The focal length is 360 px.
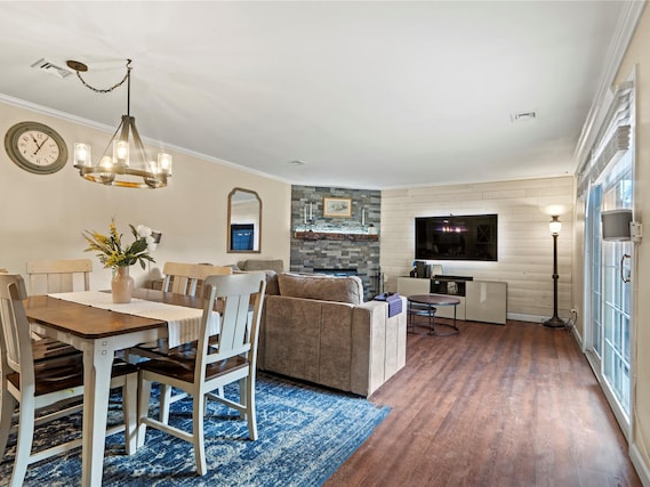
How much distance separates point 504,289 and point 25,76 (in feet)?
20.2

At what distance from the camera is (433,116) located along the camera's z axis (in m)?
3.34

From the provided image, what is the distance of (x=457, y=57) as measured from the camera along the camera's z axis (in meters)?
2.32

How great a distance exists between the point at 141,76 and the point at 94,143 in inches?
60.4

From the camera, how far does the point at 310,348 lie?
295 cm

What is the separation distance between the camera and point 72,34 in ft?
7.27

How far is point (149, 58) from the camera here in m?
2.46

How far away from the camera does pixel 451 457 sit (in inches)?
78.6

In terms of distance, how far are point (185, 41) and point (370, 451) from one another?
8.92 feet

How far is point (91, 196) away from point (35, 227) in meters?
0.60

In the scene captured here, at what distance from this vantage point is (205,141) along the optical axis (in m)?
4.34

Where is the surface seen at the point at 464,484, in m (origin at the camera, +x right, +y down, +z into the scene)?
(0.70, 1.21, 1.77)

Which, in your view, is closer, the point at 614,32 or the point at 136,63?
the point at 614,32

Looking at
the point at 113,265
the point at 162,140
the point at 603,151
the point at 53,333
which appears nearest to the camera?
the point at 53,333

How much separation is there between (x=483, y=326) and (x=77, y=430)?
5.08 meters

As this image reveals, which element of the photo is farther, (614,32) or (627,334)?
(627,334)

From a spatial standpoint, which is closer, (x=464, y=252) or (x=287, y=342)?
(x=287, y=342)

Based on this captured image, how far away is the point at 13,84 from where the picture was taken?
2948 mm

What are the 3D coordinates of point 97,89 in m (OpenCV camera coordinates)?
(-1.87, -1.27, 2.97)

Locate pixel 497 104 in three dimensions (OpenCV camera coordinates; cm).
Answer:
(147, -119, 301)

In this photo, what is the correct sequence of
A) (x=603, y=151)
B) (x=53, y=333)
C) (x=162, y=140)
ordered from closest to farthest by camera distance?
(x=53, y=333), (x=603, y=151), (x=162, y=140)

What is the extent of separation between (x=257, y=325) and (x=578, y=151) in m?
4.28

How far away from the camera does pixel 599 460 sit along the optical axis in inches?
77.7
